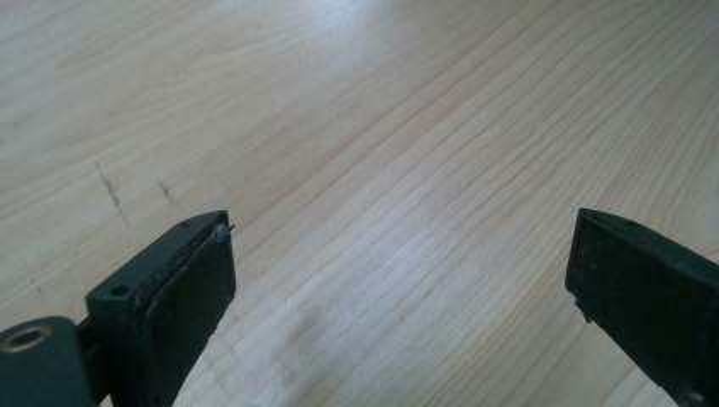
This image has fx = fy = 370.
viewer distance to pixel 273,377 (millimetres)	150
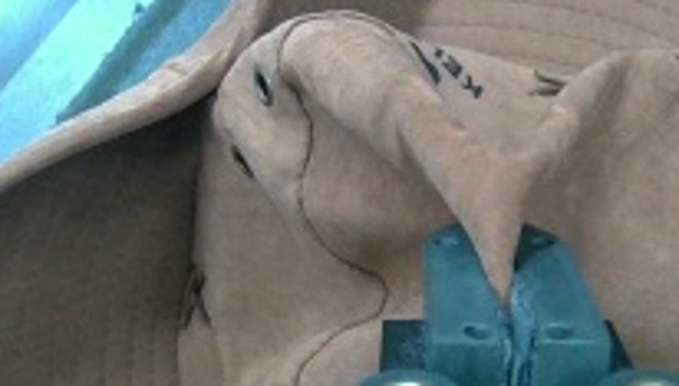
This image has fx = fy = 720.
viewer distance to pixel 594,341 (millimetres)	78
